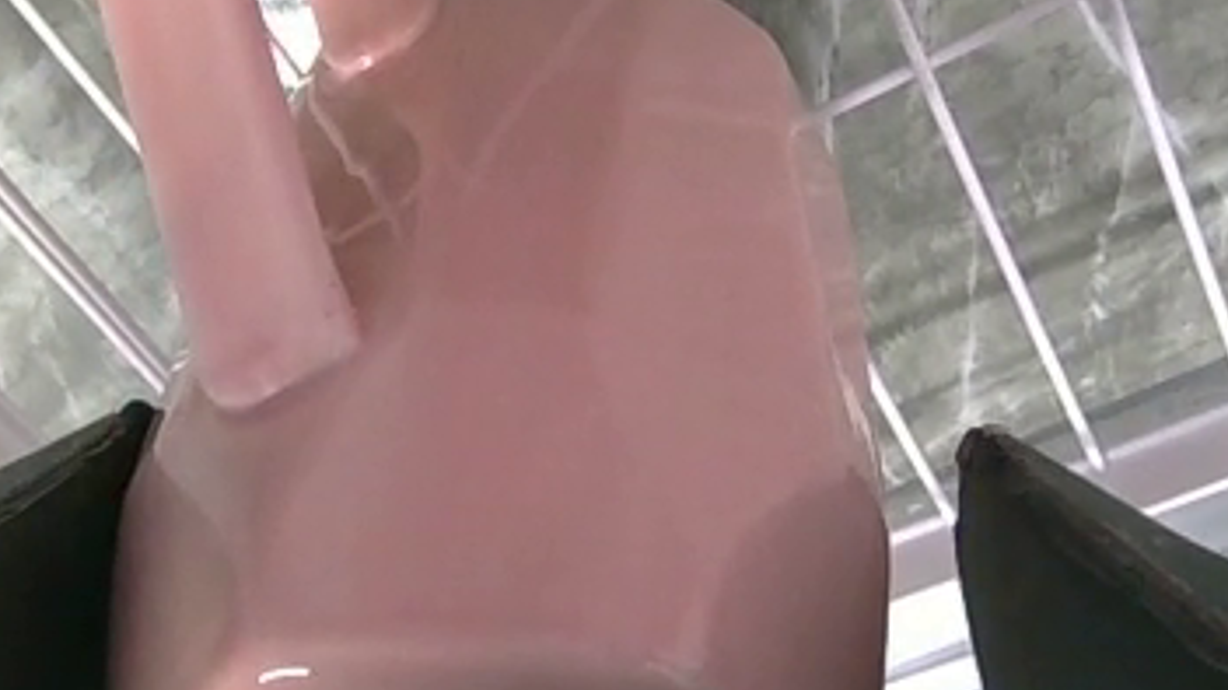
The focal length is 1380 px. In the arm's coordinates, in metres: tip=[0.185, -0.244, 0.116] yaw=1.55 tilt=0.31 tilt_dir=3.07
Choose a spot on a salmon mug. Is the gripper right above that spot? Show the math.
Salmon mug: at (505, 551)
Going straight down, the gripper lands at: (560, 452)
Offset right in the image ≈ -0.003 m
Offset up in the image ≈ 0.025 m, ignoring height (the point only appears below the landing spot because of the viewpoint)
Image right, in the arm's axes = (cos(yaw), sin(yaw)) = (cos(1.55), sin(1.55)) = (0.021, 1.000)
Image up, in the arm's axes = (-sin(yaw), cos(yaw)) = (-1.000, 0.021)
Move = offset right × image right + offset up × image up = -0.003 × (0.021, 1.000) + 0.025 × (-1.000, 0.021) = (-0.025, -0.002) m
Goal = tip + move = (0.185, -0.244) + (-0.025, -0.002) = (0.160, -0.246) m
Length of the move = √((-0.025)² + (-0.002)²) = 0.025 m
Lined up (within 0.02 m)? 0.025 ≥ 0.02, so no
